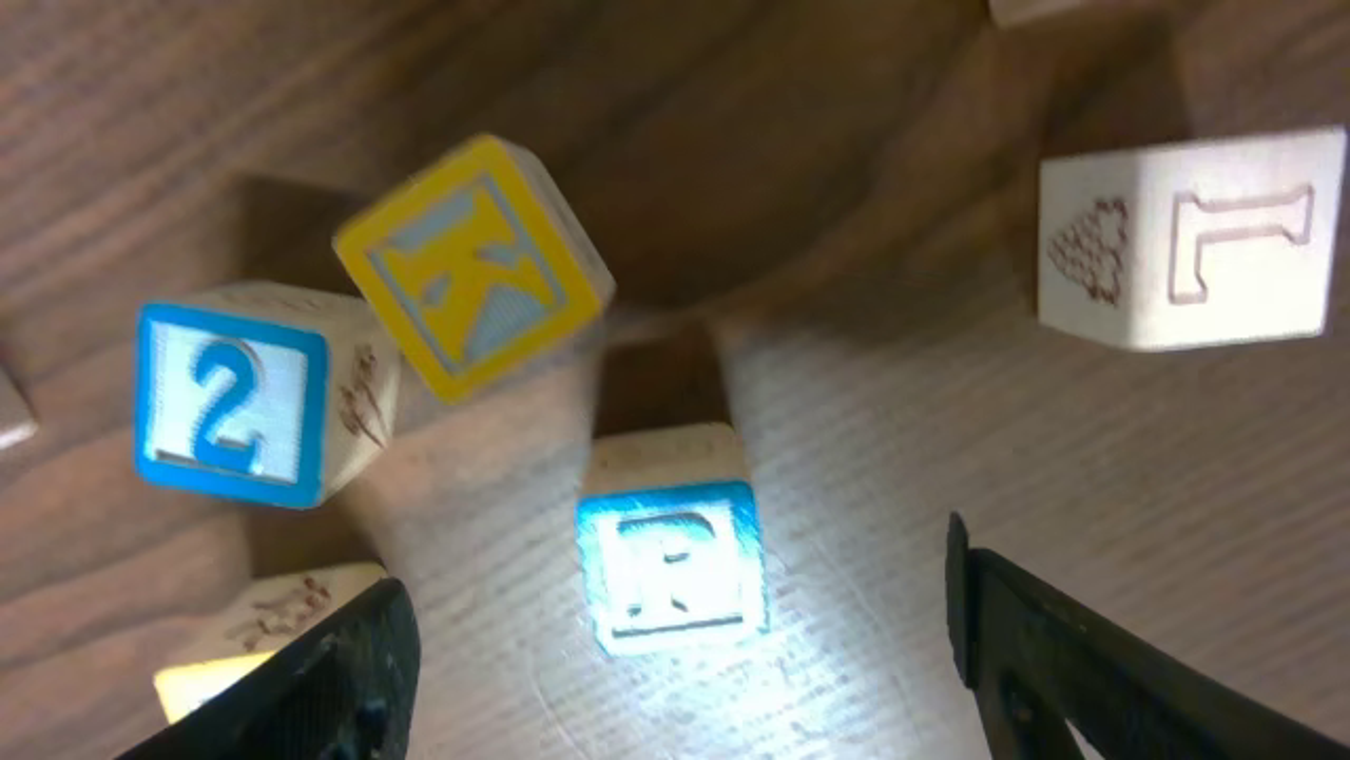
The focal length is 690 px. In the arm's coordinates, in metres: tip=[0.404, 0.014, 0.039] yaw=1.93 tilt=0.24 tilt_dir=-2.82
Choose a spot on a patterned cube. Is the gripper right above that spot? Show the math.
Patterned cube: pixel (667, 520)
Going straight down, the gripper lands at: (667, 567)
Gap right in the image ≈ 0.000 m
Gap up in the image ≈ 0.009 m
Image right, in the arm's axes = (cos(yaw), sin(yaw)) = (cos(1.93), sin(1.93)) = (-0.352, 0.936)
Image up, in the arm's axes = (-sin(yaw), cos(yaw)) = (-0.936, -0.352)
Move = gap right × image right + gap up × image up = 0.000 × (-0.352, 0.936) + 0.009 × (-0.936, -0.352) = (-0.008, -0.003) m
New position = tip + move = (0.404, 0.014) + (-0.008, -0.003) = (0.396, 0.011) m
Length of the move = √((-0.008)² + (-0.003)²) = 0.009 m
Lined up (within 0.02 m)? 0.009 < 0.02, so yes
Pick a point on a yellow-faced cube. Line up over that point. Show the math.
Yellow-faced cube: pixel (283, 602)
Going straight down, the gripper lands at: (667, 567)
Gap right in the image ≈ -0.076 m
Gap up in the image ≈ -0.017 m
Image right, in the arm's axes = (cos(yaw), sin(yaw)) = (cos(1.93), sin(1.93)) = (-0.352, 0.936)
Image up, in the arm's axes = (-sin(yaw), cos(yaw)) = (-0.936, -0.352)
Move = gap right × image right + gap up × image up = -0.076 × (-0.352, 0.936) + (-0.017) × (-0.936, -0.352) = (0.043, -0.065) m
New position = tip + move = (0.404, 0.014) + (0.043, -0.065) = (0.447, -0.051) m
Length of the move = √(0.043² + (-0.065)²) = 0.078 m
Already lined up (within 0.02 m)? 0.078 ≥ 0.02, so no
